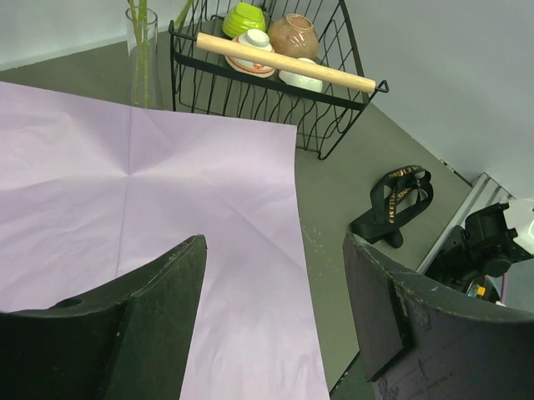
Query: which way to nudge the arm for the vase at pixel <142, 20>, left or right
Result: left
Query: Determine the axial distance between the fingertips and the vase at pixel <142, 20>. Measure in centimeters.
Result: 31.7
